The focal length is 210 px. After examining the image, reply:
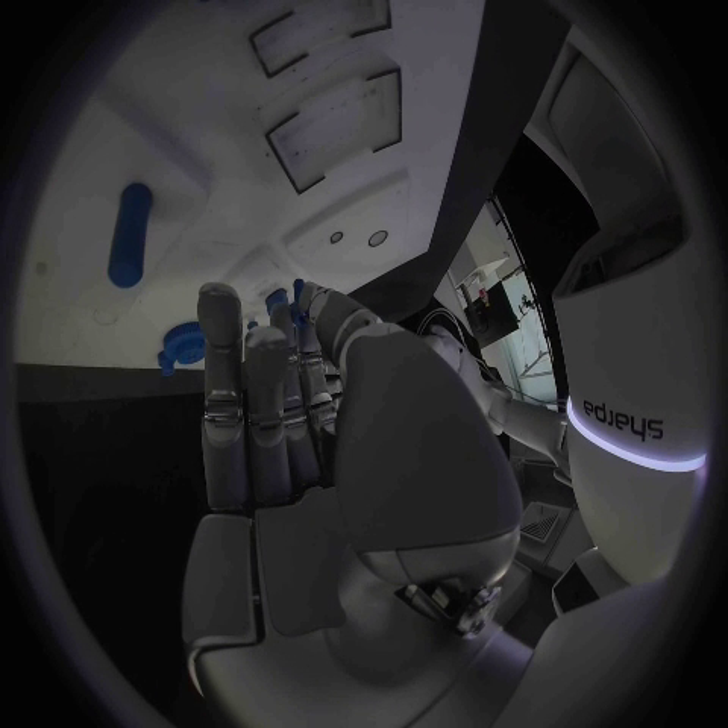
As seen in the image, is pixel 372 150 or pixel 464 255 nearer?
pixel 372 150

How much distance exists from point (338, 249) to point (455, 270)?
158.5cm

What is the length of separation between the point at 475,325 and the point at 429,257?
1.506 m

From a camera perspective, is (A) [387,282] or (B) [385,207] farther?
(A) [387,282]

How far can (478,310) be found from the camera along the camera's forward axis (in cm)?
160.5

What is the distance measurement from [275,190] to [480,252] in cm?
169.2

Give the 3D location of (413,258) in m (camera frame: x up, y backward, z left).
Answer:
(0.130, -0.294, -0.084)

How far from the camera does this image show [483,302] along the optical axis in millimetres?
1565

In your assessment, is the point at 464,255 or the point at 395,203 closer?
the point at 395,203

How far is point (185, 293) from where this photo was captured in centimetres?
12.4

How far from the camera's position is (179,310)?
0.133 meters

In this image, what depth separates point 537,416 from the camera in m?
0.379

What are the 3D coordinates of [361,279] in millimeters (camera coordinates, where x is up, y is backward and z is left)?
(93, -276, -4)

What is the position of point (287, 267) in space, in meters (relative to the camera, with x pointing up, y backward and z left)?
(0.071, -0.176, 0.067)

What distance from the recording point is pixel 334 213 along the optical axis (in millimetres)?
143

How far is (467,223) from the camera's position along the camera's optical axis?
0.850 feet

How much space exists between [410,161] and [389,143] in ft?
0.162

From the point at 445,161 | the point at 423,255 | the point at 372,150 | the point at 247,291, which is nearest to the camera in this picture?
the point at 372,150

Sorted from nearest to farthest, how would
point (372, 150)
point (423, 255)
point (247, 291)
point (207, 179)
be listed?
point (207, 179) → point (372, 150) → point (247, 291) → point (423, 255)

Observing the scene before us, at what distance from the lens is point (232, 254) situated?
0.418ft

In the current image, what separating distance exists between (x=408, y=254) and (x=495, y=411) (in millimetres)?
416

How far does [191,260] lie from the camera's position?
0.106m
